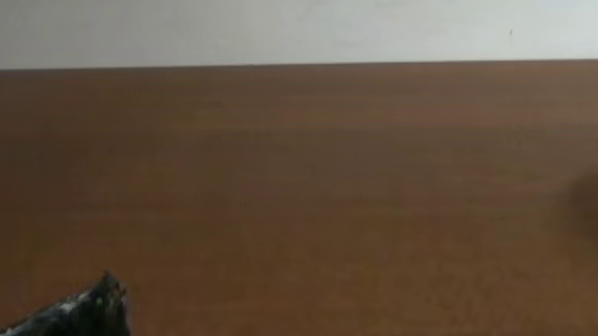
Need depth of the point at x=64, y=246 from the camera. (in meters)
About 0.398m from the camera.
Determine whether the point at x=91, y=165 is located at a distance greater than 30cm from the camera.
Yes.
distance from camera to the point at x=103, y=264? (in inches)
That's 14.8in.
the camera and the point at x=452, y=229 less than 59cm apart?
Yes.
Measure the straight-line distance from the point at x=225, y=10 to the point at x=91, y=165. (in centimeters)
I'd say 22.6cm.
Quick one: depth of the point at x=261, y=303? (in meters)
Maybe 0.332m.
